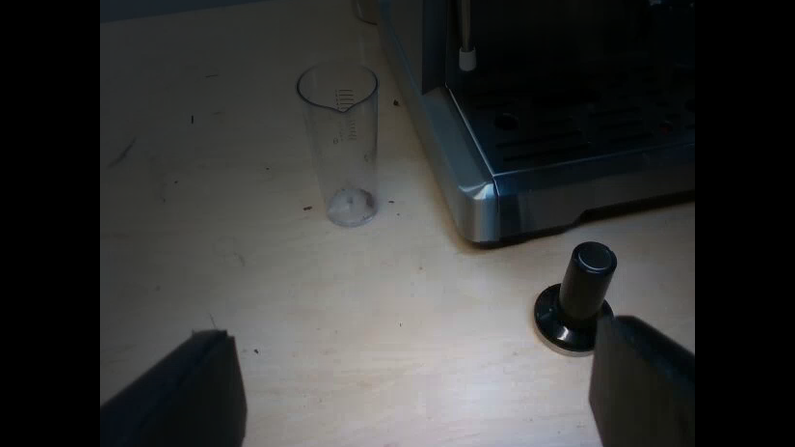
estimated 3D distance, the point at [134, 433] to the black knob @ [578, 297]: 29.9 cm
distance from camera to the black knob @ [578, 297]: 34.1 cm
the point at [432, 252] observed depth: 42.1 cm
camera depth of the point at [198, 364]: 9.7 cm
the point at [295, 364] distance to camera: 36.1 cm
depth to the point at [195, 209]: 45.5 cm
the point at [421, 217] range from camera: 44.4 cm
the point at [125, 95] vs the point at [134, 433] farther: the point at [125, 95]
